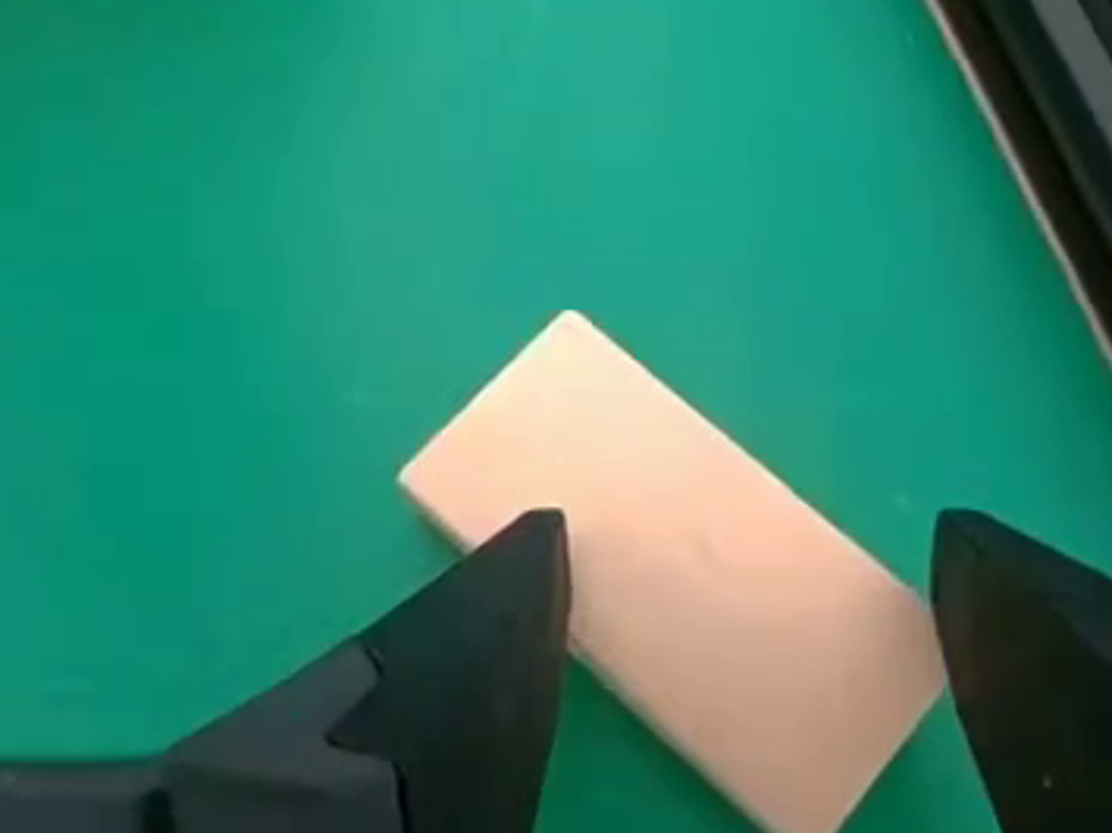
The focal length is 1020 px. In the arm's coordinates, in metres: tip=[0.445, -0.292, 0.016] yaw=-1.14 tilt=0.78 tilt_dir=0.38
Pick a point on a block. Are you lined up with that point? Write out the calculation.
Block: at (750, 627)
Where the gripper would land if lowered straight down: (745, 556)
Error right in the picture: about 0.001 m
Error up in the picture: about -0.007 m
Picture right, in the arm's axes = (cos(yaw), sin(yaw)) = (cos(-1.14), sin(-1.14)) = (0.418, -0.909)
Picture up, in the arm's axes = (-sin(yaw), cos(yaw)) = (0.909, 0.418)
Move = error right * picture right + error up * picture up = 0.001 * (0.418, -0.909) + (-0.007) * (0.909, 0.418) = (-0.006, -0.004) m
Target = tip + move = (0.445, -0.292) + (-0.006, -0.004) = (0.439, -0.296) m
Length of the move = sqrt((-0.006)^2 + (-0.004)^2) = 0.007 m
Lined up (within 0.02 m)? 0.007 < 0.02, so yes
